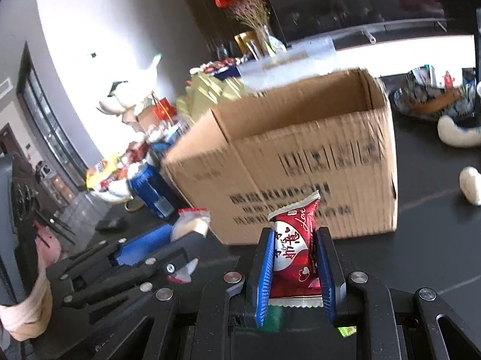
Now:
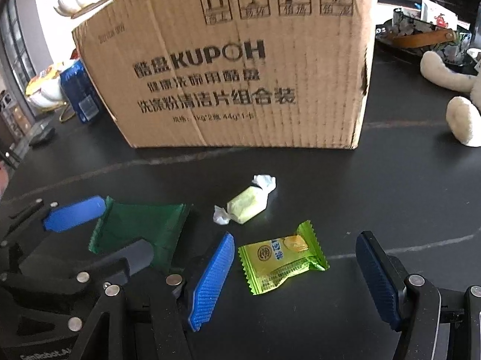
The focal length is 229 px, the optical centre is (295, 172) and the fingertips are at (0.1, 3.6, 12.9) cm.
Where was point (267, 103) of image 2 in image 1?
[333, 215]
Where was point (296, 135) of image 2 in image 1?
[354, 230]
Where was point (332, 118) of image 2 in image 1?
[377, 218]
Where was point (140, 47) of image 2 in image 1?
[235, 186]
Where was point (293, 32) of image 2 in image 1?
[345, 177]
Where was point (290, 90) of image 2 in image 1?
[348, 207]
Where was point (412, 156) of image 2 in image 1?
[435, 225]
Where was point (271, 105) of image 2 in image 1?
[336, 216]
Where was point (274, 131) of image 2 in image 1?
[339, 230]
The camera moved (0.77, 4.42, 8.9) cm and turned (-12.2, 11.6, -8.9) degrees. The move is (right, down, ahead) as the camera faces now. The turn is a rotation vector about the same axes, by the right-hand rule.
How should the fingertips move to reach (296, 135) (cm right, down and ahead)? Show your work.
Same point in image 1: (354, 230)
Lens distortion: too large to triangulate
Estimated depth ≈ 17.4 cm
Right of the camera = (x - centre x) * depth / focal length = (296 - 295) * 17.4 / 229 = 0.1 cm
Down from the camera = (y - centre y) * depth / focal length = (135 - 172) * 17.4 / 229 = -2.8 cm
From the fingertips = (right, down, depth) - fingertips = (0.1, -2.8, 17.4) - (0.1, 3.6, 12.9) = (0.0, -6.4, 4.5) cm
Between the fingers? no
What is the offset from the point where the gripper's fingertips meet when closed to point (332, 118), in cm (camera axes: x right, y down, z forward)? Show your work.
Same point in image 1: (377, 218)
Lens distortion: too large to triangulate
Estimated depth ≈ 15.7 cm
Right of the camera = (x - centre x) * depth / focal length = (332 - 295) * 15.7 / 229 = 2.5 cm
Down from the camera = (y - centre y) * depth / focal length = (118 - 172) * 15.7 / 229 = -3.7 cm
From the fingertips = (right, down, depth) - fingertips = (2.5, -3.7, 15.7) - (0.1, 3.6, 12.9) = (2.4, -7.3, 2.8) cm
Between the fingers? no
